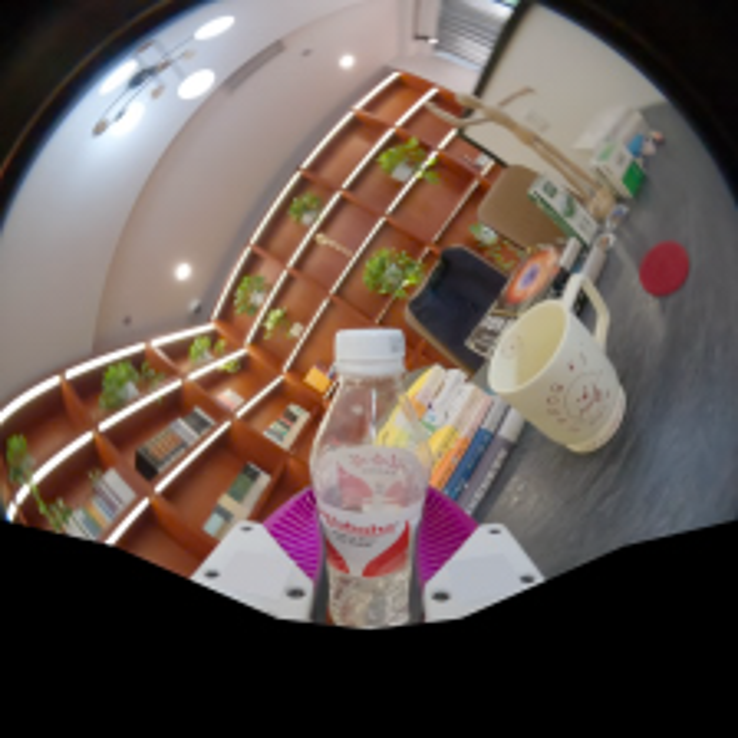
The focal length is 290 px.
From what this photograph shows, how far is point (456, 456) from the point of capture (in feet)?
1.032

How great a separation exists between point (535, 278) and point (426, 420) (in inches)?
10.90

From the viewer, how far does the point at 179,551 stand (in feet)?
2.992

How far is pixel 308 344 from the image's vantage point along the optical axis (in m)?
2.586

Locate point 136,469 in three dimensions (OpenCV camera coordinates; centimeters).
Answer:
(-127.1, 55.2, 108.4)

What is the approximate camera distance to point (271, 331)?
2457 mm

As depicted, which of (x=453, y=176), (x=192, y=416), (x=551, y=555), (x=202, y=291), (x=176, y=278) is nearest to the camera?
(x=551, y=555)

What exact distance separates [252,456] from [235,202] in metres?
1.934

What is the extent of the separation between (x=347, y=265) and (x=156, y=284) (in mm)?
1545

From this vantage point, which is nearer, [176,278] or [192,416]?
[192,416]

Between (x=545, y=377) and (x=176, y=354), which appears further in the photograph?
(x=176, y=354)

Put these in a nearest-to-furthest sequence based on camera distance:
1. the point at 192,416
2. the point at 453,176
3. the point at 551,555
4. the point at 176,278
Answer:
the point at 551,555 → the point at 192,416 → the point at 176,278 → the point at 453,176

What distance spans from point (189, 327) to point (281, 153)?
172.1cm

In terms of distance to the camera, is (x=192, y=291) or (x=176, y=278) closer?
(x=176, y=278)

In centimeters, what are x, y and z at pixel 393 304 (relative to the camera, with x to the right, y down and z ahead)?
(19.5, -53.0, 236.9)

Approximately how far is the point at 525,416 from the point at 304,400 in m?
2.538

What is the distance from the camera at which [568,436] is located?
0.180 metres

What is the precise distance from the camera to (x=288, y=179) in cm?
205.3

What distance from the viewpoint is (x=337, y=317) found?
2498mm

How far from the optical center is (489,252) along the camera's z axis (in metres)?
1.971

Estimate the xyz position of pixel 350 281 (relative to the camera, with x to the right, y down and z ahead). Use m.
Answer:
(-0.165, -0.731, 2.366)

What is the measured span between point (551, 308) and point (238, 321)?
9.098 ft

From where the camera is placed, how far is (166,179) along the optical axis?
3.633ft
